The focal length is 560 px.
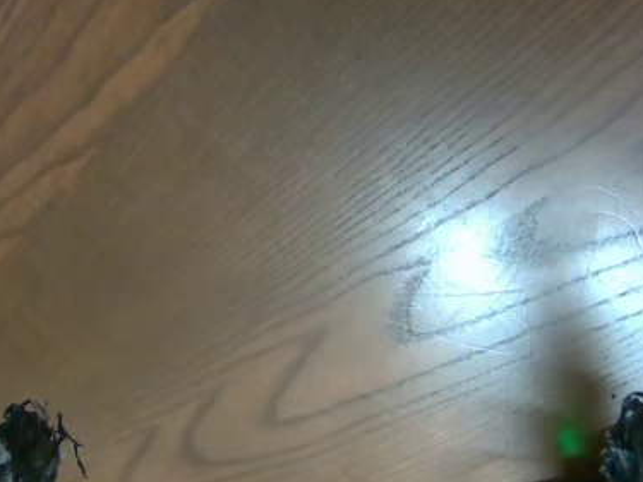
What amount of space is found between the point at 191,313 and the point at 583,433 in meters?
0.277

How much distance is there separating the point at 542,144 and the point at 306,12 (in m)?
0.134

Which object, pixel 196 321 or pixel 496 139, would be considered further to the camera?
pixel 196 321

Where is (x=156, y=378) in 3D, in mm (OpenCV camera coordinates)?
(-128, 107, 430)

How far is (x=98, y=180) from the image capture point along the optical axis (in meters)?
0.350

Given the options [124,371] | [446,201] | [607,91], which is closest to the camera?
[607,91]

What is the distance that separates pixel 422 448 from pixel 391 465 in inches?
1.30

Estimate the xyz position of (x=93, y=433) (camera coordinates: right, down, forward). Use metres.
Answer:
(-0.202, 0.170, 0.484)

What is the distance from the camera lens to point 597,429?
36.1 cm

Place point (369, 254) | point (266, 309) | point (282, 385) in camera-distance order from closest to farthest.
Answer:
point (369, 254) → point (266, 309) → point (282, 385)

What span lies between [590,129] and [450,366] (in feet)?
0.557

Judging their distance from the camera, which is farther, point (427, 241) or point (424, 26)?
point (427, 241)

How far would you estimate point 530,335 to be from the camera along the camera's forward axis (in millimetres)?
336

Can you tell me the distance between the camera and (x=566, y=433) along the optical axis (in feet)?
1.206

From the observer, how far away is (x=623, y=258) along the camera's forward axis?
30.0cm

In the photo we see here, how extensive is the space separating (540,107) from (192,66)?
0.592 ft

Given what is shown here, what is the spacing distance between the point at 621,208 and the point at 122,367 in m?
0.363

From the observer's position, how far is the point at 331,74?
11.28 inches

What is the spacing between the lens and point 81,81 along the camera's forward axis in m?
0.319

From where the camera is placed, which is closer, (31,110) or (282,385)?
(31,110)

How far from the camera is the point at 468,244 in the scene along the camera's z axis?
0.316 metres

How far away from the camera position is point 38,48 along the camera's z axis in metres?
0.315

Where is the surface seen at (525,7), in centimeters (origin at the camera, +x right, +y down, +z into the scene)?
(9.2, -10.5, 25.3)
